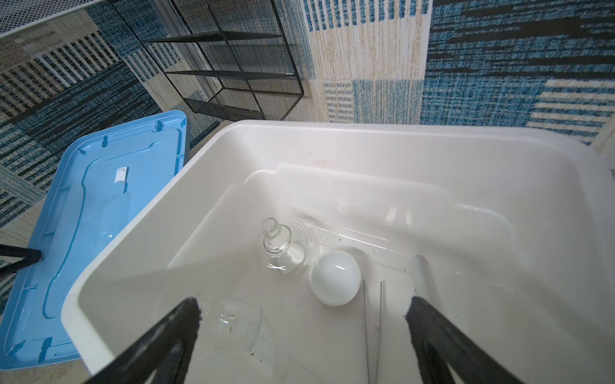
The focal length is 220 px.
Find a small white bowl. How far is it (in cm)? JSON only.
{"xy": [336, 271], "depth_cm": 29.1}
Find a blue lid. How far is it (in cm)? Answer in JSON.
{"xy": [116, 167], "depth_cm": 41.7}
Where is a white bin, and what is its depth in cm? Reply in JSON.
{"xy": [496, 202], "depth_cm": 18.7}
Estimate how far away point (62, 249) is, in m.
0.35
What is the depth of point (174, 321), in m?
0.08
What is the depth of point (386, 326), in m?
0.24
